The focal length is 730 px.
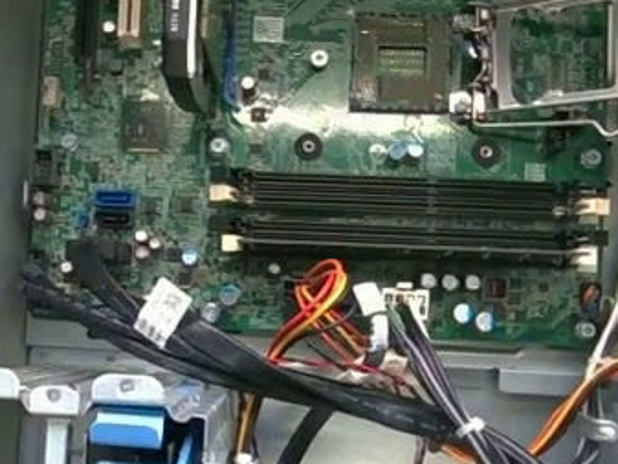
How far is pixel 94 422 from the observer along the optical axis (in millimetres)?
164

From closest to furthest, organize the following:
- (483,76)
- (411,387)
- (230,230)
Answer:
1. (411,387)
2. (230,230)
3. (483,76)

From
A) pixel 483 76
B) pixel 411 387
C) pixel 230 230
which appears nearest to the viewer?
pixel 411 387

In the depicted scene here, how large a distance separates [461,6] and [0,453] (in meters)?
0.273

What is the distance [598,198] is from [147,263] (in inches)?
7.27

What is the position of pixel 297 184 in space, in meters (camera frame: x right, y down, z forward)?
(-0.005, -0.019, 0.309)

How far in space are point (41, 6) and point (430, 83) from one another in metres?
0.174

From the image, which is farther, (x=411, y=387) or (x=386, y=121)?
(x=386, y=121)

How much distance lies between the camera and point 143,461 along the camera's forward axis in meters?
0.176

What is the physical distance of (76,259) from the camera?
26.5 cm

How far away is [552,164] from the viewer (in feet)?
1.059

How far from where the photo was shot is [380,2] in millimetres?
329

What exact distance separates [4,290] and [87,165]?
6.7cm

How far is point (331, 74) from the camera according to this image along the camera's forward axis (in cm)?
32.4

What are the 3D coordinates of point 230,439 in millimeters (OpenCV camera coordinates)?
(-26, 69, 235)

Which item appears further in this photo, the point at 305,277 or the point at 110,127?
the point at 110,127

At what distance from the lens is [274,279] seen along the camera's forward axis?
0.309 meters

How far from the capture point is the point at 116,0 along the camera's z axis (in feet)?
1.042

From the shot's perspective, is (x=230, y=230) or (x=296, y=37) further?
(x=296, y=37)

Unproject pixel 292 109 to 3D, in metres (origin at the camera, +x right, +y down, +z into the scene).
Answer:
(-0.008, -0.053, 0.322)

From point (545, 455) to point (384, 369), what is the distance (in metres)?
0.098

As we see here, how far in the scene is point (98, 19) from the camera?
319 millimetres

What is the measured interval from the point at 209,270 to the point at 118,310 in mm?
70
